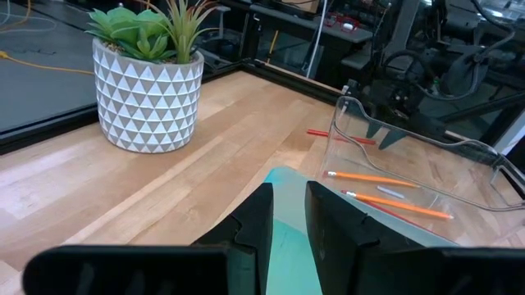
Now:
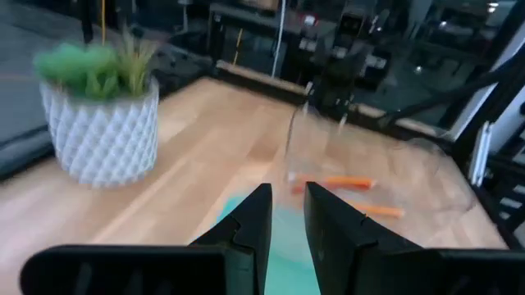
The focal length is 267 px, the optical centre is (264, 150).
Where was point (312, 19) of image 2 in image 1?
[350, 25]
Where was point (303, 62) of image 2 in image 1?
[339, 67]
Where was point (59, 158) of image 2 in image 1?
[101, 119]
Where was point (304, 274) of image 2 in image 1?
hidden
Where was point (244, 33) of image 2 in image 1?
[278, 37]
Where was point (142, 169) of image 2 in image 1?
[180, 137]
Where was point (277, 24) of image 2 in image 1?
[316, 25]
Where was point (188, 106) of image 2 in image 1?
[224, 93]
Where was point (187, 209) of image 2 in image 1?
[221, 183]
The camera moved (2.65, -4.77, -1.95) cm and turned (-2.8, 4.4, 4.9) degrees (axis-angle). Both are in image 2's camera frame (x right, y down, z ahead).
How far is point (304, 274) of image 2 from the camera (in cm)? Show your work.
Same point in image 1: hidden, so can't triangulate
Depth ≈ 31.2 cm
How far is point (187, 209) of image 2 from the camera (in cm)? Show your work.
Same point in image 1: (221, 183)
Lens distortion: small
Corrected for the turn = (221, 183) rotated by (2.8, -4.4, -4.9) degrees = (202, 175)
Parallax in y = 175 - 209 = -34 px
Pixels from centre = 175 - 150 = 25 px
Depth = (focal length * move down - pixels from centre * move ahead) / parallax = (267 * (-4.77) - 25 * (-1.95)) / (-34) = (-1273.59 - (-48.75)) / (-34) = -1224.84 / (-34) = 36.0 cm
